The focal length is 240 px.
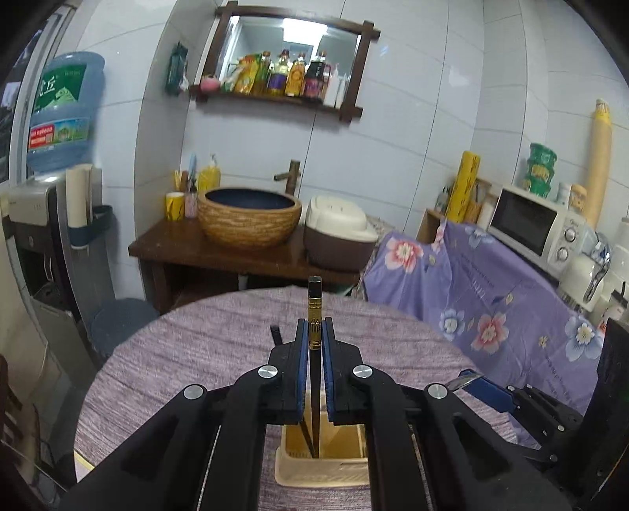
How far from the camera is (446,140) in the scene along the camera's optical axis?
3.394 feet

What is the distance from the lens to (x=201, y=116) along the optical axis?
33.58 inches

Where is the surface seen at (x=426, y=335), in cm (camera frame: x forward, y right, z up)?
(52.3, 26.9, -17.2)

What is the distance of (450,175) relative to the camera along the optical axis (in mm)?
1131

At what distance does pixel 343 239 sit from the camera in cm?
68.3

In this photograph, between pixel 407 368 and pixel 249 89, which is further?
pixel 249 89

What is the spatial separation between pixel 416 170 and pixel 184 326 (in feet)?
3.943

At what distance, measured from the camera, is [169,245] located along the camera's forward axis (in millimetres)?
693

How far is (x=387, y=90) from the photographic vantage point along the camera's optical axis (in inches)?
35.26

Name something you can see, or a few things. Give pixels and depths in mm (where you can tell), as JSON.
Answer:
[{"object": "cream utensil caddy", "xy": [322, 468], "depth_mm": 151}, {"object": "black chopstick", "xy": [313, 315]}, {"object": "round table", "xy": [197, 354], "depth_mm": 365}]

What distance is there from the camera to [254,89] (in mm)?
777

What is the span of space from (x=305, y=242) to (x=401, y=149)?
0.736 meters

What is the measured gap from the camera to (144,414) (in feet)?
0.759

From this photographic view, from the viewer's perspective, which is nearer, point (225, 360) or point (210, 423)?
point (210, 423)

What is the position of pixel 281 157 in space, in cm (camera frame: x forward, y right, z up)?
(100.4, -15.3, 47.6)

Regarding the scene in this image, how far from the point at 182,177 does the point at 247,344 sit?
0.867 m

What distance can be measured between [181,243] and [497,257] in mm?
1132

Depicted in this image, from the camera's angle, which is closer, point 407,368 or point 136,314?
point 407,368
